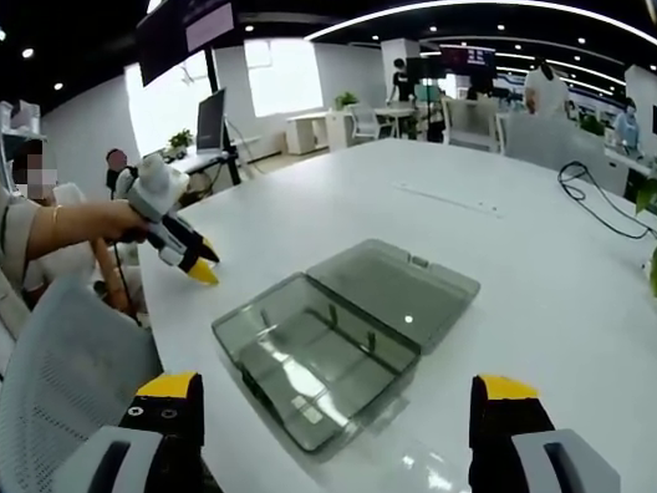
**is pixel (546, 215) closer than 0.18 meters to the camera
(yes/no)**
no

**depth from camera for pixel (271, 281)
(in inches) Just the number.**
14.1

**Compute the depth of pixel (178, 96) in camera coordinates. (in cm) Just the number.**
348.3

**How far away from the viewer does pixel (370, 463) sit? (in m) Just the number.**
0.146

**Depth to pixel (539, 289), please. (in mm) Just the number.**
259

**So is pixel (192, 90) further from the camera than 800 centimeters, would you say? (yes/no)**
no

